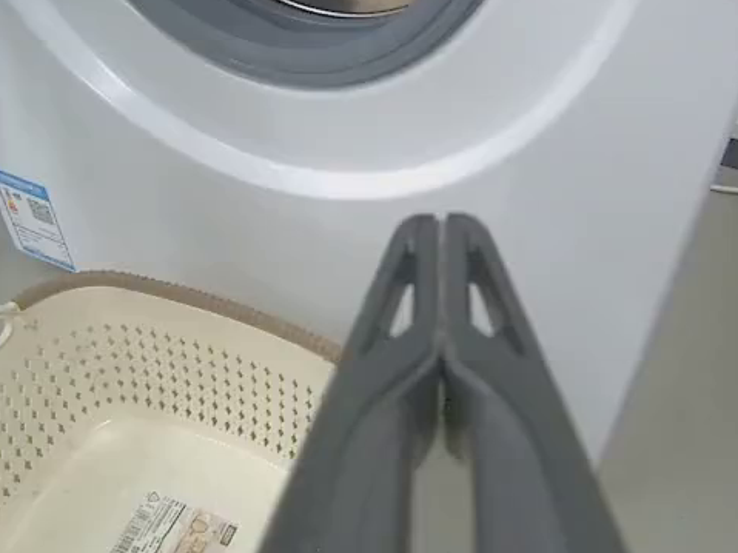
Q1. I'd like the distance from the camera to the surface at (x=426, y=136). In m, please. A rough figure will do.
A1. About 0.49 m.

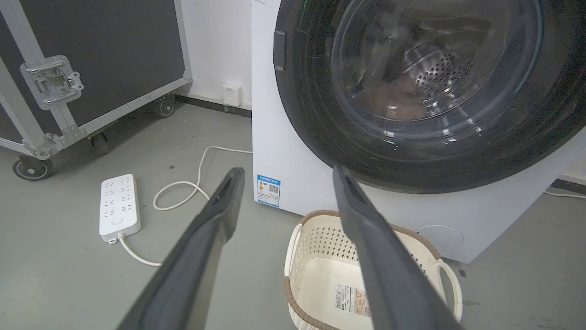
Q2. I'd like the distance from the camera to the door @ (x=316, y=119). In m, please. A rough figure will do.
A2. About 0.45 m.

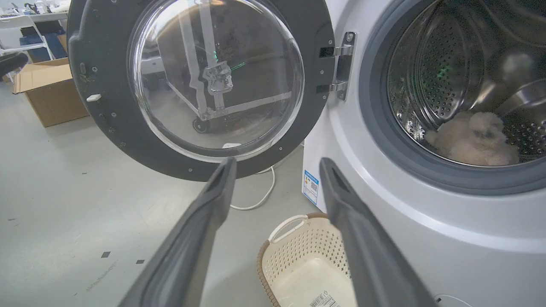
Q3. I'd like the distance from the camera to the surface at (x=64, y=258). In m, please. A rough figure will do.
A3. About 0.62 m.

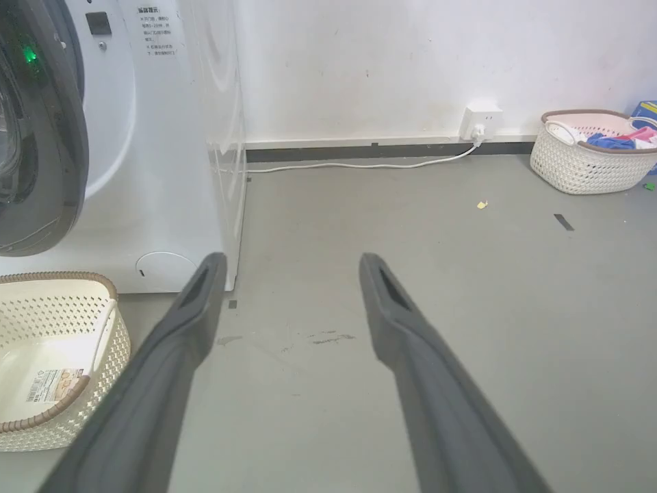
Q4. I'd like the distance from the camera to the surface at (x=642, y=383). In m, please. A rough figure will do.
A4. About 0.61 m.

